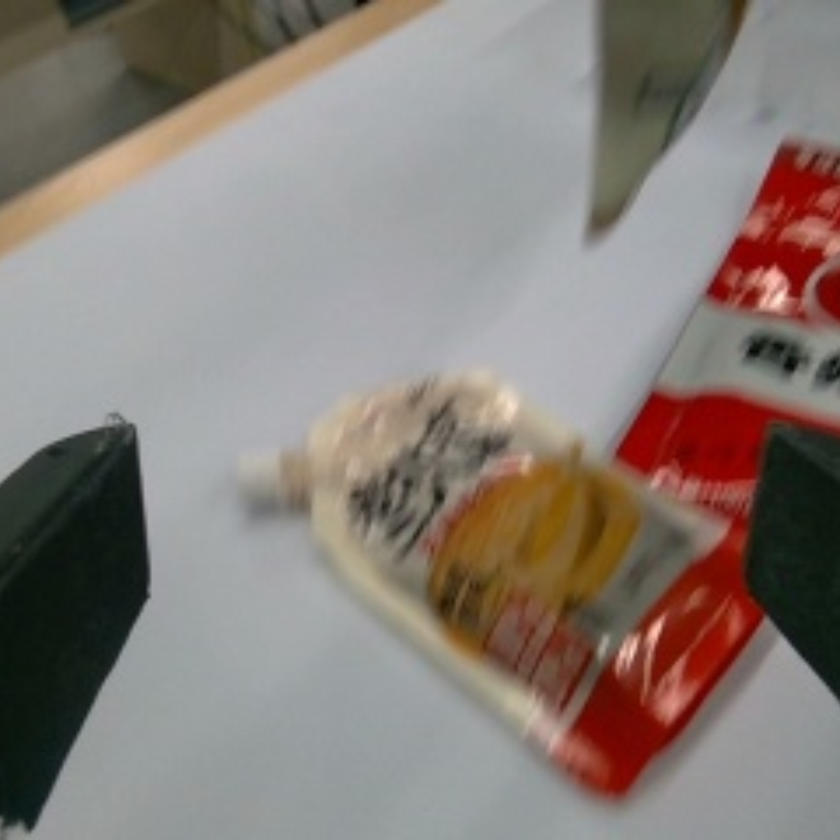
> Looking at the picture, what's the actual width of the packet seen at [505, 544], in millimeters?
around 91 mm
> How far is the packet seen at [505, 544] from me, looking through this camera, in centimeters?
around 23.8 cm
